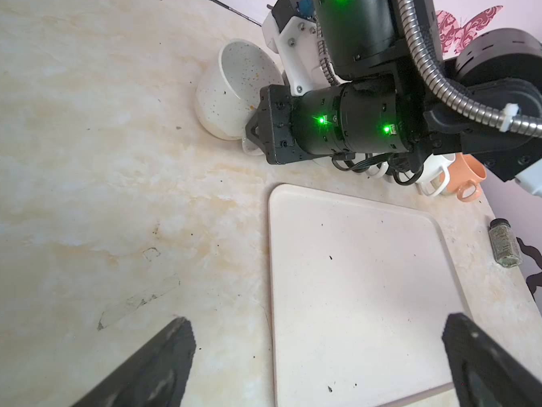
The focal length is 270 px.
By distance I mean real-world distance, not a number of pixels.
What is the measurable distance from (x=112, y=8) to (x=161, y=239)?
34.2cm

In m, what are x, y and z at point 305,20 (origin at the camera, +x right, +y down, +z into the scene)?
(0.033, -0.159, 0.236)

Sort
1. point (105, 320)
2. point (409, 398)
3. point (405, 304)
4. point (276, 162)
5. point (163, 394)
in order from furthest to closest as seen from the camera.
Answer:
1. point (405, 304)
2. point (409, 398)
3. point (105, 320)
4. point (276, 162)
5. point (163, 394)

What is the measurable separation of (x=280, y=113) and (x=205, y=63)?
0.919ft

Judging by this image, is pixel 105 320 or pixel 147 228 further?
pixel 147 228

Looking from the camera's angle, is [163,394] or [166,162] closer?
[163,394]

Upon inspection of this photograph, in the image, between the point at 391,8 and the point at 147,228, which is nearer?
the point at 391,8

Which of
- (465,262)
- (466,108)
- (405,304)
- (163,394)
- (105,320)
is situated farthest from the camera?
(465,262)

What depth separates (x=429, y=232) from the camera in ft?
1.653

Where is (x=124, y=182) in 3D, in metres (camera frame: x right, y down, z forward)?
(-0.154, -0.024, 0.325)

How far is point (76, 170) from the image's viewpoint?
0.312m

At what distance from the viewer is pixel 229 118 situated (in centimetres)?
33.4

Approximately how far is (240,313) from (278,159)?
0.552 ft

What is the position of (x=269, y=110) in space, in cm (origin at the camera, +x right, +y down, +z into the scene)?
(0.0, -7.6, 23.2)

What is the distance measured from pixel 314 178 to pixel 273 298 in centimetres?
19.6

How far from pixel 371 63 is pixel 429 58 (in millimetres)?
34

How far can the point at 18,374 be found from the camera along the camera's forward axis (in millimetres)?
241

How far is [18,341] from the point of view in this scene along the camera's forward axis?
9.76 inches

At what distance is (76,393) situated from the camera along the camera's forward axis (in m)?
0.247

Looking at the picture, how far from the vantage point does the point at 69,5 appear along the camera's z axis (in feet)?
1.293

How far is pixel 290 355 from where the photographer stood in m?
0.310

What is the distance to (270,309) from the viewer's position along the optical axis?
326 millimetres

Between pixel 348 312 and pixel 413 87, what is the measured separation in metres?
0.287
